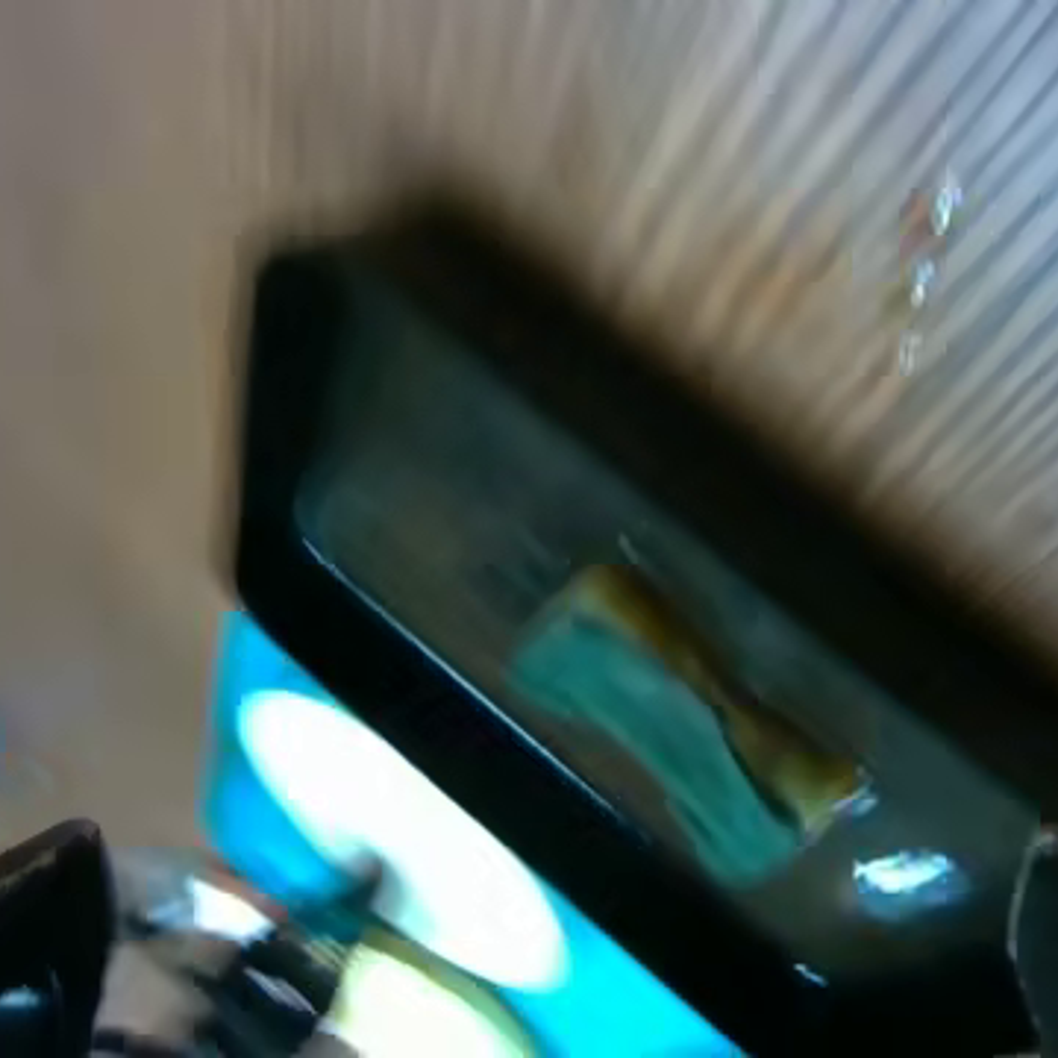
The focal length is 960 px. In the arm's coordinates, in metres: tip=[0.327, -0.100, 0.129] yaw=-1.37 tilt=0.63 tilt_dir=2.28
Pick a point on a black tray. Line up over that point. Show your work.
Black tray: pixel (283, 412)
Going straight down, the gripper lands at: (951, 315)
Error right in the picture ≈ -0.174 m
Error up in the picture ≈ -0.075 m
Picture right, in the arm's axes = (cos(yaw), sin(yaw)) = (cos(-1.37), sin(-1.37)) = (0.199, -0.980)
Picture up, in the arm's axes = (-sin(yaw), cos(yaw)) = (0.980, 0.199)
Move = error right × picture right + error up × picture up = -0.174 × (0.199, -0.980) + (-0.075) × (0.980, 0.199) = (-0.108, 0.156) m
New position = tip + move = (0.327, -0.100) + (-0.108, 0.156) = (0.219, 0.056) m
Distance to move = √((-0.108)² + 0.156²) = 0.190 m
Lined up before moving (within 0.02 m)? 0.190 ≥ 0.02, so no
